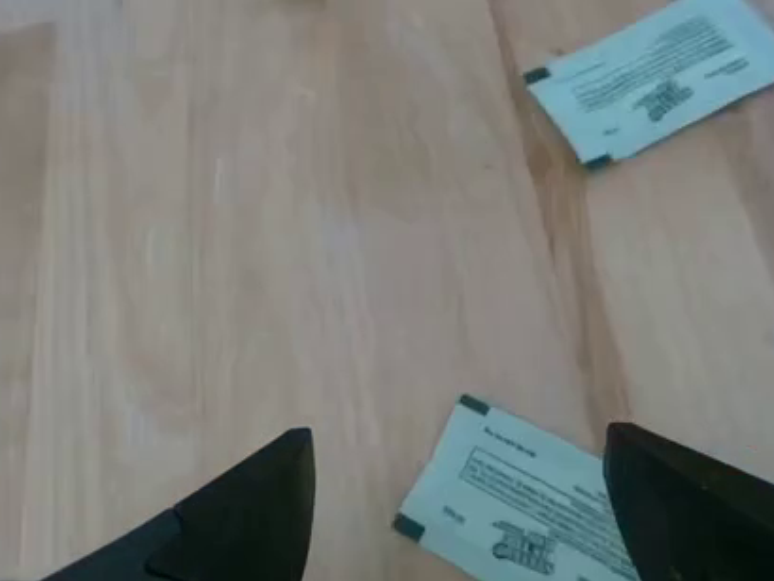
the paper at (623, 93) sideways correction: 4.8 cm right
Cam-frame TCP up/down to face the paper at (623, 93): Up
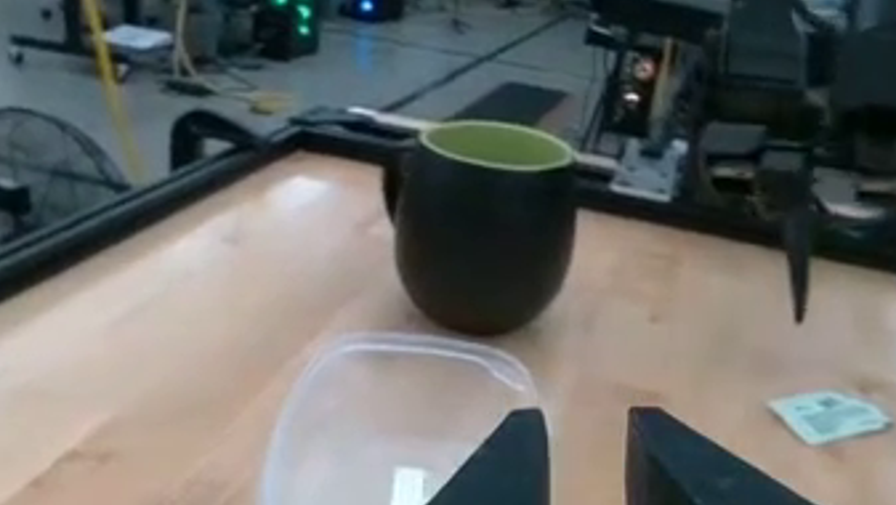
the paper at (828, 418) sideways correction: 16.5 cm right
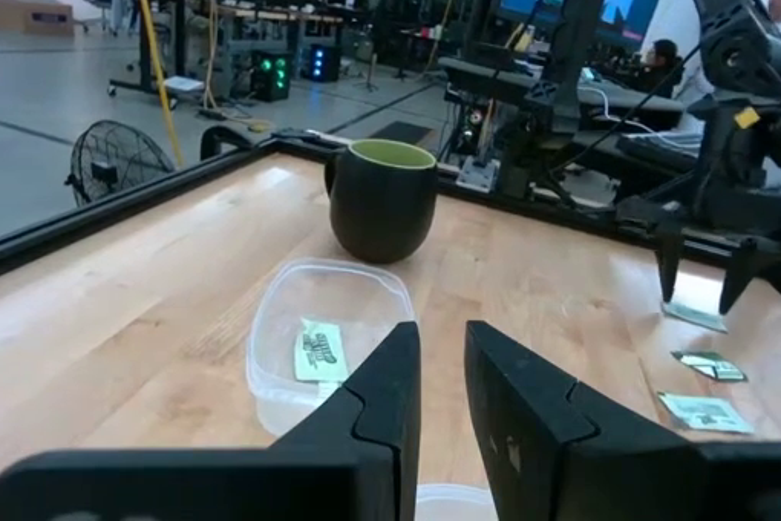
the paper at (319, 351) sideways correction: 6.3 cm left
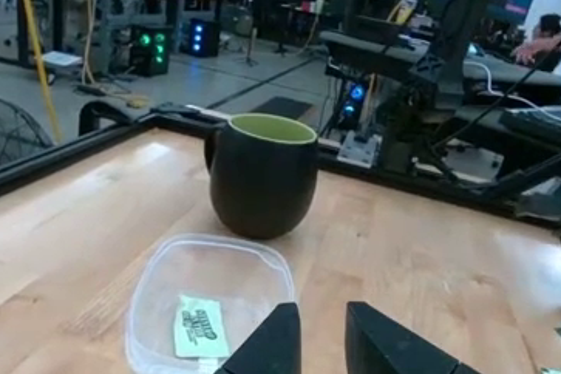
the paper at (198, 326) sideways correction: 6.3 cm left
